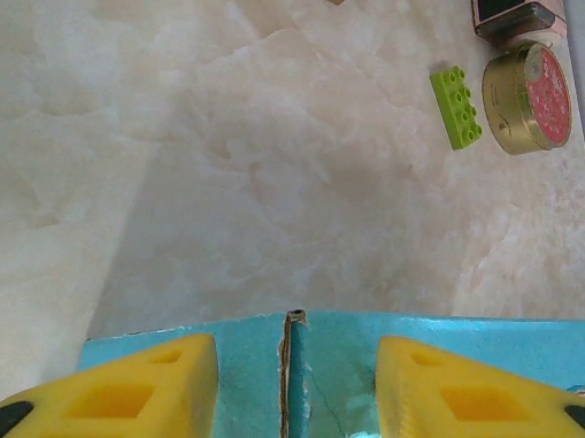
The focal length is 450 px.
the green brick longest dimension	6.1 centimeters
true distance the green brick at (x=452, y=92) to the gold tin at (x=523, y=86)	7.7 centimeters
